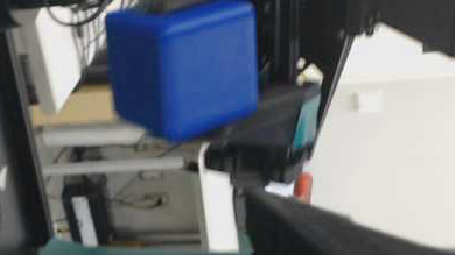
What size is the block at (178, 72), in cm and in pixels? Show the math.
True size ≈ 5.4 cm
Edges: (109, 80), (256, 65)
Size in the image = sqrt((256 - 109)^2 + (80 - 65)^2) = 148 px
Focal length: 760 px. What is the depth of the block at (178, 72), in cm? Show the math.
Depth = focal length * true size / size in the image = 760 * 5.4 / 148 = 27.7 cm
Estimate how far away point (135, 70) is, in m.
0.266
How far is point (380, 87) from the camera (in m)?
2.184
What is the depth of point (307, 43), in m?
0.357
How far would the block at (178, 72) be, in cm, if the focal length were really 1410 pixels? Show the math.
Depth = focal length * true size / size in the image = 1410 * 5.4 / 148 = 51.4 cm
